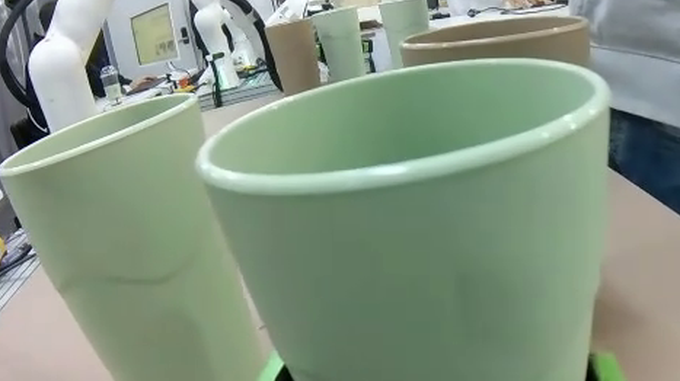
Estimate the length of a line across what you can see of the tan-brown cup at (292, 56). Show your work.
Real size ≈ 7.3 cm
Edges: (275, 61), (315, 51)
Apparent size = sqrt((315 - 275)^2 + (61 - 51)^2) = 41 px
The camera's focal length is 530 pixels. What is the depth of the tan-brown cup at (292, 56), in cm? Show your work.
Distance from the camera = focal length * real size / apparent size = 530 * 7.3 / 41 = 94.4 cm
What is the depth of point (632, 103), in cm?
57.5
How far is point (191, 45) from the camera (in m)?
3.157
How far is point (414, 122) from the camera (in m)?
0.130
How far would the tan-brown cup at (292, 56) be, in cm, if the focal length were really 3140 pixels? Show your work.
Distance from the camera = focal length * real size / apparent size = 3140 * 7.3 / 41 = 559.1 cm
